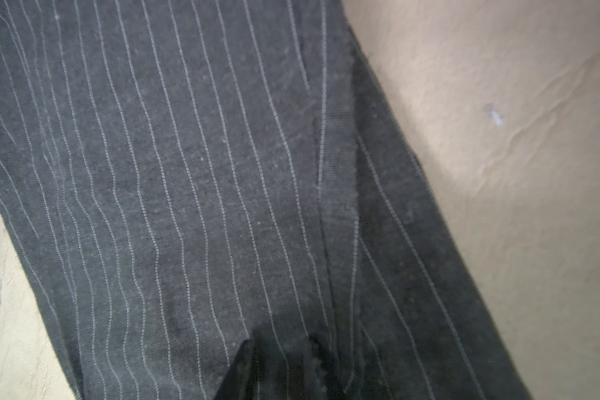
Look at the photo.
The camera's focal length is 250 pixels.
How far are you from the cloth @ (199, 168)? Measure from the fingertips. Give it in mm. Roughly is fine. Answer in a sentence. Right now, the cloth @ (199, 168) is 75 mm from the gripper tips.
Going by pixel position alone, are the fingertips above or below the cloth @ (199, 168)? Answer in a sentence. In the 2D image, the fingertips are below the cloth @ (199, 168).
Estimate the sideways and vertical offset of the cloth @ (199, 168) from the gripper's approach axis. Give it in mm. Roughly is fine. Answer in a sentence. In gripper coordinates, pointing the fingers straight at the cloth @ (199, 168) calls for a shift of 30 mm to the left and 60 mm up.
